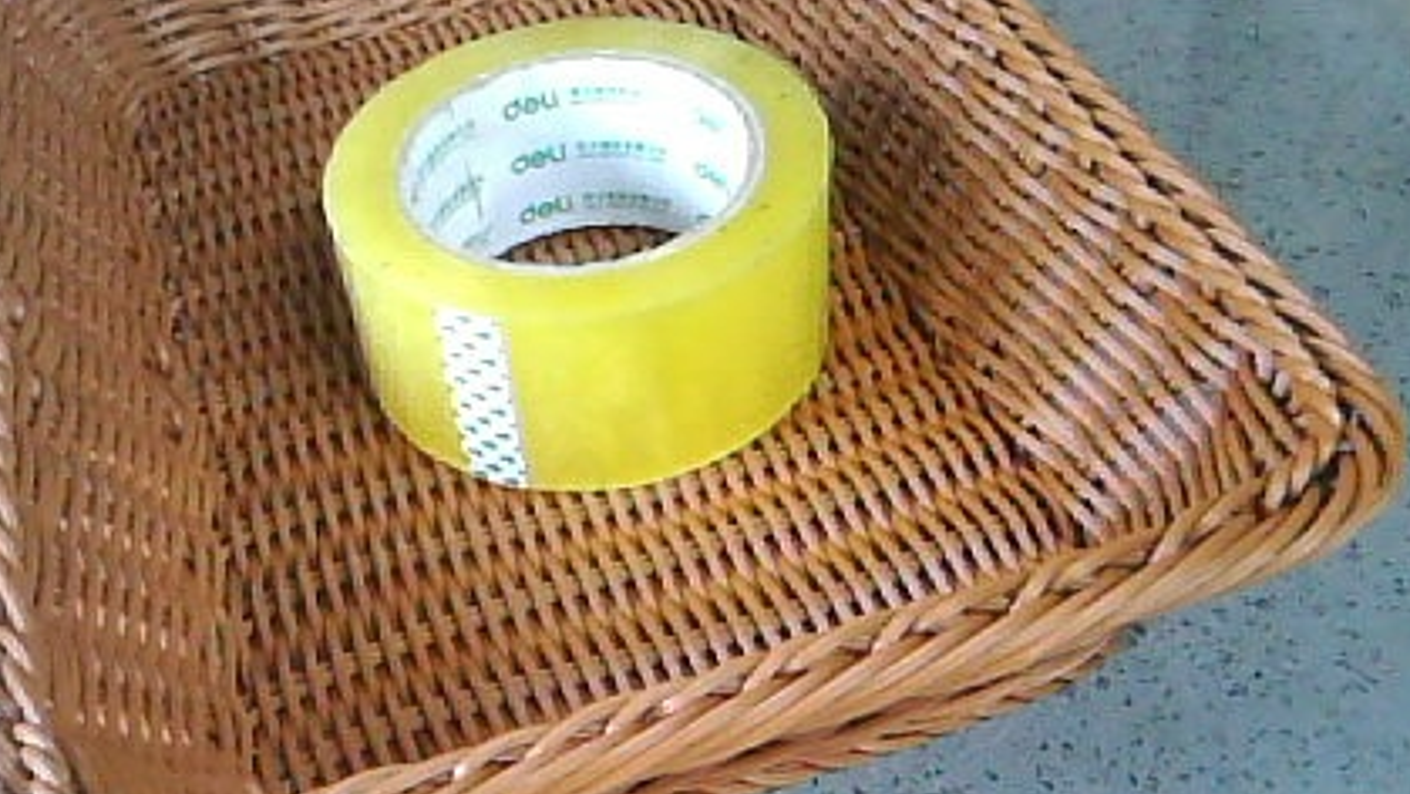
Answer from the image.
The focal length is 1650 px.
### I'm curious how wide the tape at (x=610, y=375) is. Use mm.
101 millimetres

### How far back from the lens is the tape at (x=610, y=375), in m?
0.330 metres

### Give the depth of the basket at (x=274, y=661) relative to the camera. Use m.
0.329 metres

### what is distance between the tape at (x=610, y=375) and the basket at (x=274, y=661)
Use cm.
8.8 centimetres

